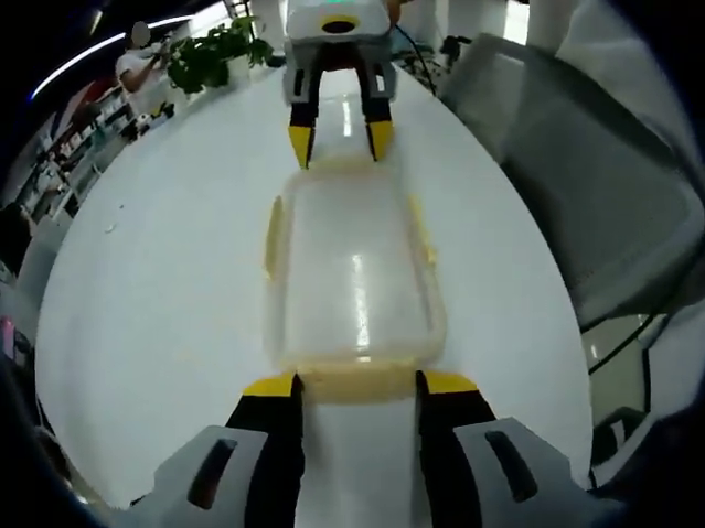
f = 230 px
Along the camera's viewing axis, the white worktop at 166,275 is 172 millimetres out.
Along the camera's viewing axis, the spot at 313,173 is 219 millimetres out.
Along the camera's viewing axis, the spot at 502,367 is 117 millimetres out.
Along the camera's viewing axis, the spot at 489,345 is 126 millimetres out.
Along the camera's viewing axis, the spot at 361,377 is 115 millimetres out.
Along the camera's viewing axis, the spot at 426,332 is 135 millimetres out.
